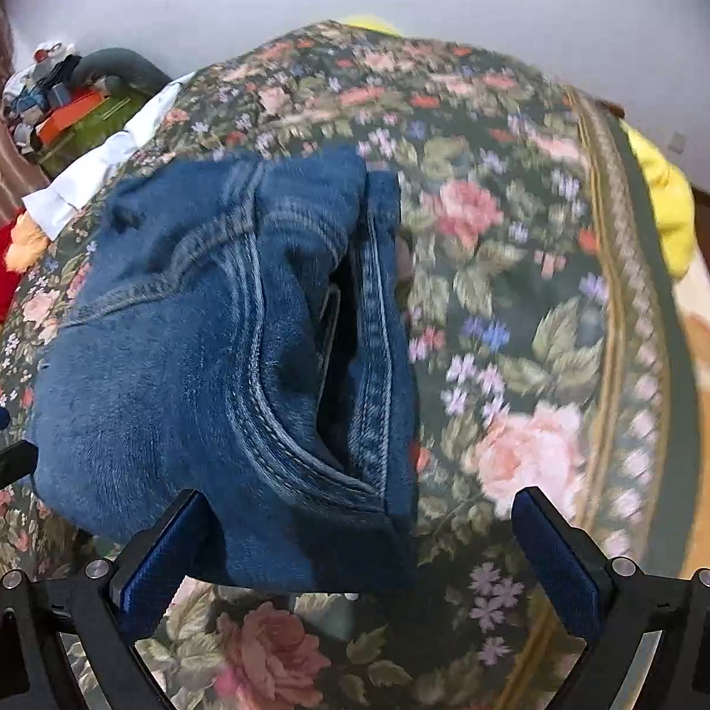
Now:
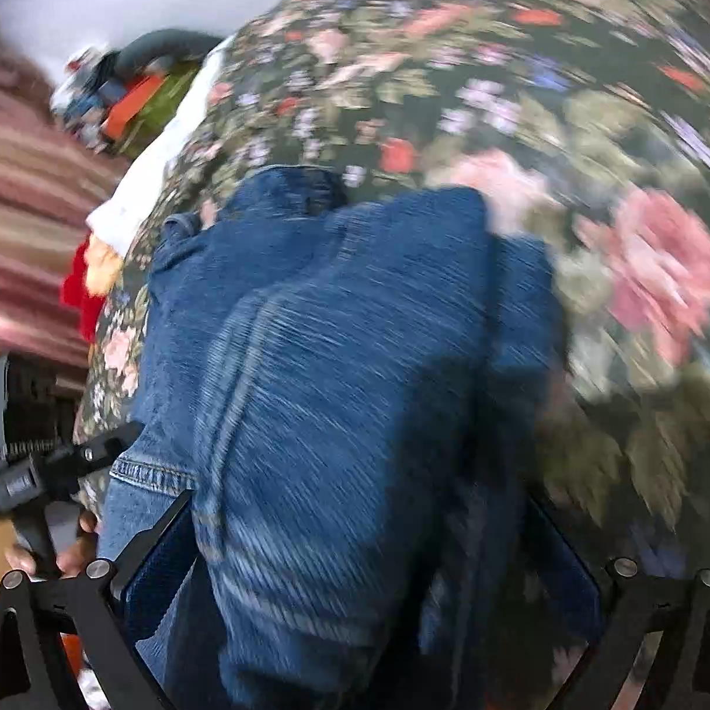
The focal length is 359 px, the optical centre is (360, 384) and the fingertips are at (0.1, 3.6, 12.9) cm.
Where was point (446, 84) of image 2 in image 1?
[359, 131]
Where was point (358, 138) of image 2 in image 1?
[303, 151]
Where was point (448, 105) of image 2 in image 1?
[359, 141]
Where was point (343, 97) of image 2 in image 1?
[292, 129]
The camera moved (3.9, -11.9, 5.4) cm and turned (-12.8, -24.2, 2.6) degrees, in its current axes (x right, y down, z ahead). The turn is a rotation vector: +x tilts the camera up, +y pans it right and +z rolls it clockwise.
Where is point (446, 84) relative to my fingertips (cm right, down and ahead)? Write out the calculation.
Same point in image 1: (359, 131)
Lens distortion: too large to triangulate
Depth by eye ≈ 11.1 cm
Right of the camera ≈ 3.7 cm
Down from the camera ≈ -12.9 cm
Offset = (right, down, depth) - fingertips = (3.7, -12.9, 11.1) - (0.1, 3.6, 12.9) = (3.6, -16.5, -1.8) cm
If I closed now, would that point be between the fingertips? no
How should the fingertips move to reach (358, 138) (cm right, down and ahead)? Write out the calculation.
Same point in image 1: (303, 151)
Lens distortion: too large to triangulate
Depth by eye ≈ 14.4 cm
Right of the camera ≈ -0.1 cm
Down from the camera ≈ -11.9 cm
Offset = (right, down, depth) - fingertips = (-0.1, -11.9, 14.4) - (0.1, 3.6, 12.9) = (-0.2, -15.5, 1.5) cm
If I closed now, would that point be between the fingertips? no
